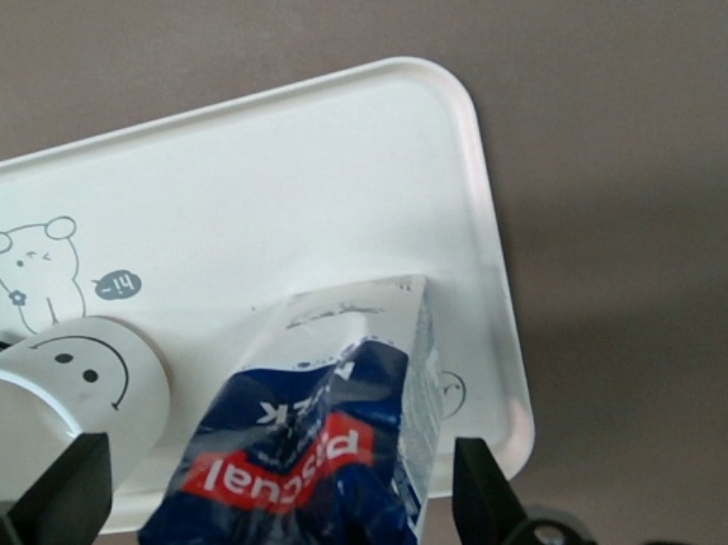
<question>With sorted(objs, key=lambda o: o.x), would the cup appear after or before a detection at the image's centre column?</question>
<answer>before</answer>
<question>A hand reaching in from which edge of the photo is less likely to knock the cup, right or left?</question>
<answer>right</answer>
